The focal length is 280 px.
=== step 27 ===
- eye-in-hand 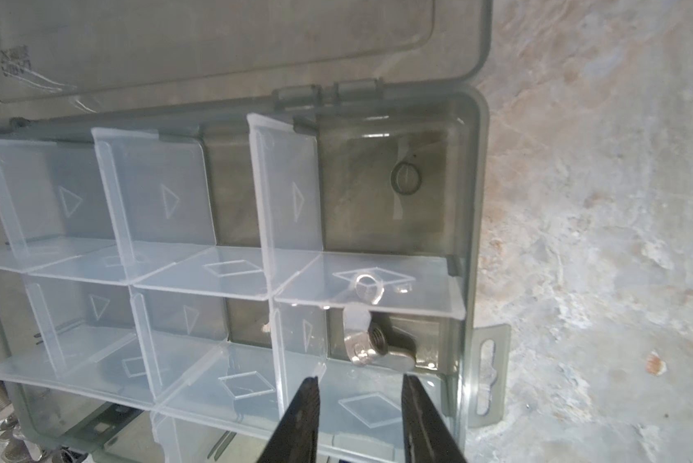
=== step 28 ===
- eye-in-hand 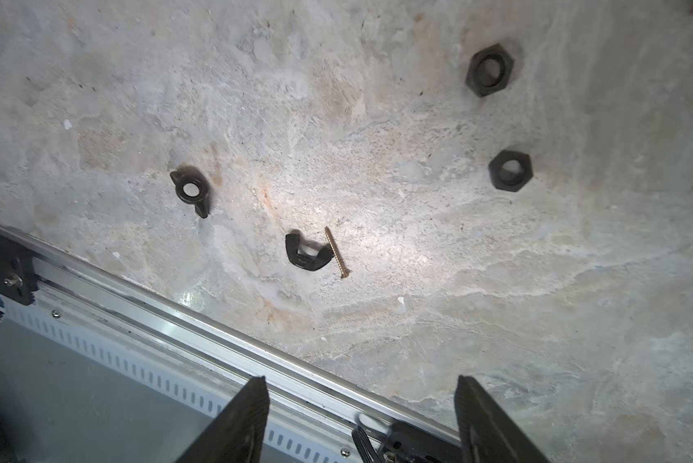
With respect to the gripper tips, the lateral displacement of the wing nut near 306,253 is four centimetres to the left.
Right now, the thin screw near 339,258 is thirteen centimetres from the gripper tips.
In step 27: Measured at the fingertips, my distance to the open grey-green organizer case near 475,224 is seven centimetres.
